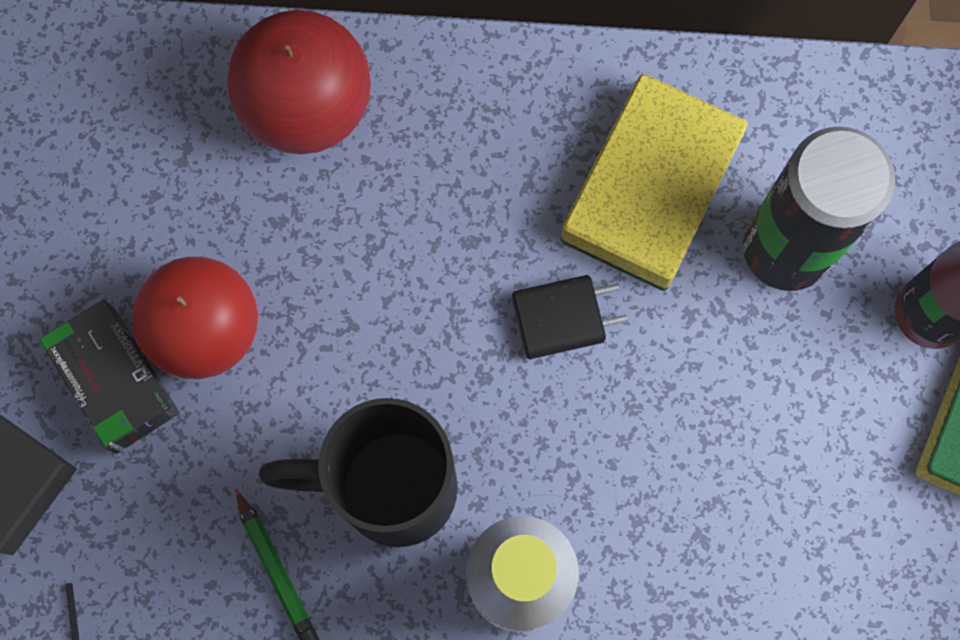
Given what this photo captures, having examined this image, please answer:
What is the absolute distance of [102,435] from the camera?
0.762m

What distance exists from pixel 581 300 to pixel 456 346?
0.077 meters

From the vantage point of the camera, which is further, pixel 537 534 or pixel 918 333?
pixel 918 333

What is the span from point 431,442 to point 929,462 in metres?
0.275

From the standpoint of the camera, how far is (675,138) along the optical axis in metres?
0.796

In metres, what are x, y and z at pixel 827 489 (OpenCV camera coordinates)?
(0.197, 0.096, 0.779)

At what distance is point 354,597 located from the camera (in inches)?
30.16

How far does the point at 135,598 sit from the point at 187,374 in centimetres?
12.9

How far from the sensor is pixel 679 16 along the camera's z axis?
4.484 feet

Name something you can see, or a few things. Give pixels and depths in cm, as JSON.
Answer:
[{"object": "can", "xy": [818, 207], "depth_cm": 67.7}, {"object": "plug", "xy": [561, 316], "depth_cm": 78.8}]

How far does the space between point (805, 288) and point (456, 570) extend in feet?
0.850

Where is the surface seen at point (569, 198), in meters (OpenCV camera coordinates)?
(0.053, -0.072, 0.819)

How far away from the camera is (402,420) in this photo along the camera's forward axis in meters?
0.732

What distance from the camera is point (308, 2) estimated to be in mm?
1393

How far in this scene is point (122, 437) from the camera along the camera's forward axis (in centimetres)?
76.3

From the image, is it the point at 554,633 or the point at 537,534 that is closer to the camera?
the point at 537,534

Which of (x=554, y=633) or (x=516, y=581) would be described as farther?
(x=554, y=633)

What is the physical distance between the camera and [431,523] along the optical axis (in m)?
0.709
